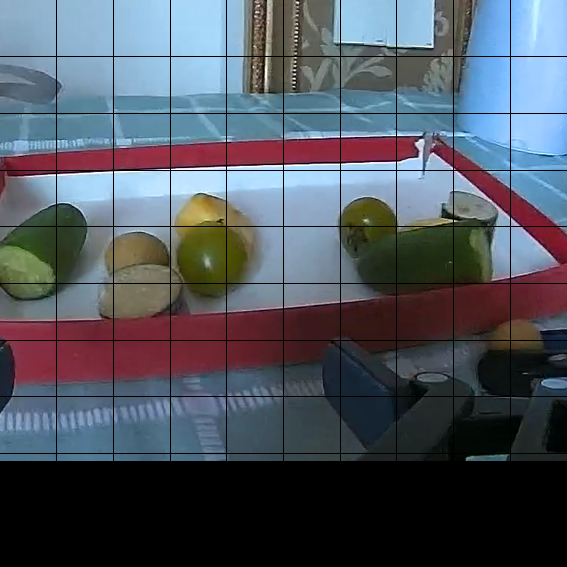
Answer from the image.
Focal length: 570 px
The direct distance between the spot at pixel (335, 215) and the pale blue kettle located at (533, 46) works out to 354 mm.
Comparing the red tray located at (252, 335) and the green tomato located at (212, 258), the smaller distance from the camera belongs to the red tray.
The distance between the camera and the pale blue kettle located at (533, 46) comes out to 552 mm.
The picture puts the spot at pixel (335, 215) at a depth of 372 mm.
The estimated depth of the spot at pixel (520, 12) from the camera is 546 mm.
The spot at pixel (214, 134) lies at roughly 527 mm from the camera.
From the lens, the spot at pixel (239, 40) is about 745 mm away.
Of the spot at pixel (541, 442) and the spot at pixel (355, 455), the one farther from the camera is the spot at pixel (355, 455).
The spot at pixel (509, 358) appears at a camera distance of 224 mm.
